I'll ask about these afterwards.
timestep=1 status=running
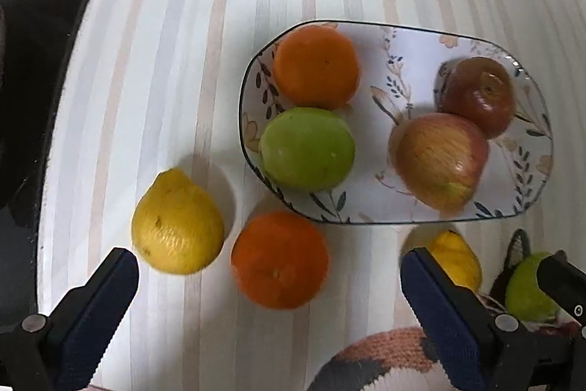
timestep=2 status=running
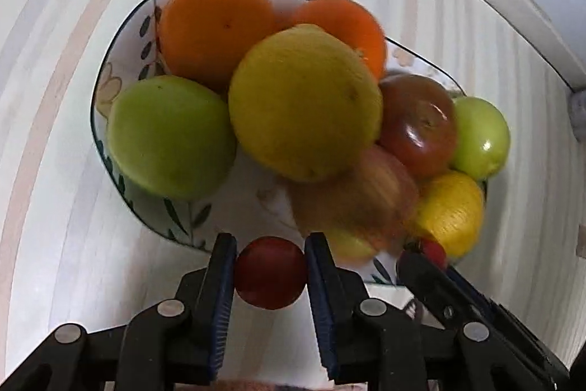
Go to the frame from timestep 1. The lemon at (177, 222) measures 6.0cm across.
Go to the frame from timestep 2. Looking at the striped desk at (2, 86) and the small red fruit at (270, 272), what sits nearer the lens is the small red fruit.
